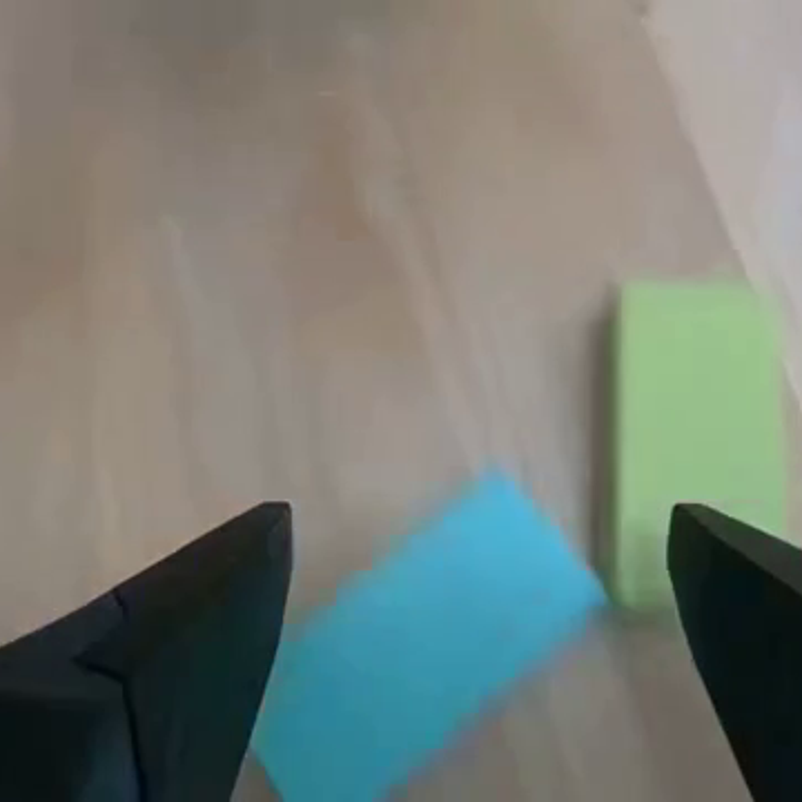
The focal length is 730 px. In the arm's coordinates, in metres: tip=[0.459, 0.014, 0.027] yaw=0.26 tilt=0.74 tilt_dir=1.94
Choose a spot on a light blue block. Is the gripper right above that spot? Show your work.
Light blue block: pixel (419, 649)
Where the gripper would land: (481, 545)
Gap right in the picture ≈ -0.011 m
Gap up in the picture ≈ -0.017 m
Picture right, in the arm's axes = (cos(yaw), sin(yaw)) = (cos(0.26), sin(0.26)) = (0.966, 0.257)
Picture up, in the arm's axes = (-sin(yaw), cos(yaw)) = (-0.257, 0.966)
Move = gap right · picture right + gap up · picture up = -0.011 · (0.966, 0.257) + (-0.017) · (-0.257, 0.966) = (-0.006, -0.019) m
New position = tip + move = (0.459, 0.014) + (-0.006, -0.019) = (0.453, -0.005) m
Length of the move = √((-0.006)² + (-0.019)²) = 0.01992 m
Lined up (within 0.02 m)? 0.01992 < 0.02, so yes
